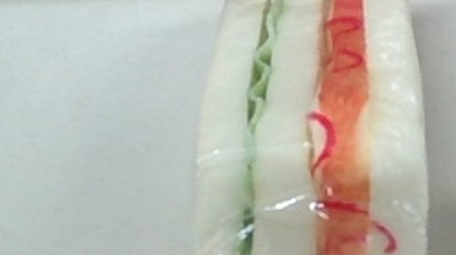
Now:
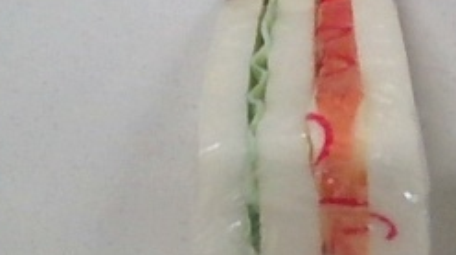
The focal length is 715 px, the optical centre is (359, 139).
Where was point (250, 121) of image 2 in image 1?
moved
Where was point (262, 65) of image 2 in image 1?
moved
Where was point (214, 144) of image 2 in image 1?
moved
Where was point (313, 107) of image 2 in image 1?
moved
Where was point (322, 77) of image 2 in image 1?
moved
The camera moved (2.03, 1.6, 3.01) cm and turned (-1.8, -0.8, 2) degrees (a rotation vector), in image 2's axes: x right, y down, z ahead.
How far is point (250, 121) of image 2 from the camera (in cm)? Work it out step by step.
Match in image 1: it moved, so can't triangulate
Depth ≈ 14.3 cm
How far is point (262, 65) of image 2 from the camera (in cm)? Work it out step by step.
Match in image 1: it moved, so can't triangulate
Depth ≈ 15.6 cm
